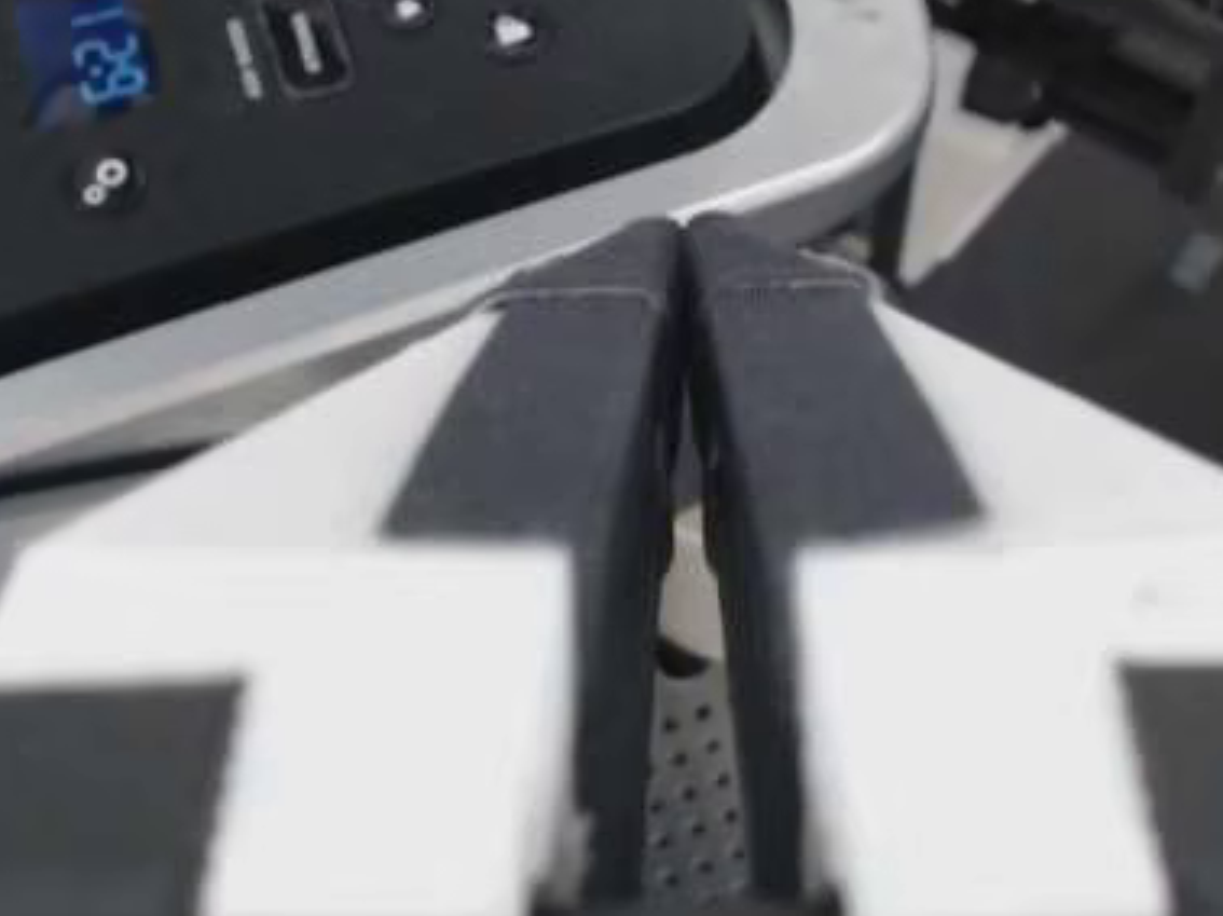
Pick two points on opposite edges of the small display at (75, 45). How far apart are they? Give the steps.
Physical size ≈ 1.8 cm
Edges: (24, 56), (148, 31)
Size in the image = √((148 − 24)² + (56 − 31)²) = 126 px
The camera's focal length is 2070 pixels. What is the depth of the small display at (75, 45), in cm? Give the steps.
Distance = focal length × physical size ÷ size in the image = 2070 × 1.8 ÷ 126 = 29.6 cm
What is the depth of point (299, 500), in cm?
7.4
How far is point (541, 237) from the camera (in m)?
0.282
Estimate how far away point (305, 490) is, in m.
0.075
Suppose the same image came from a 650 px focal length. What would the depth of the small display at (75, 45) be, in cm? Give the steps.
Distance = focal length × physical size ÷ size in the image = 650 × 1.8 ÷ 126 = 9.3 cm
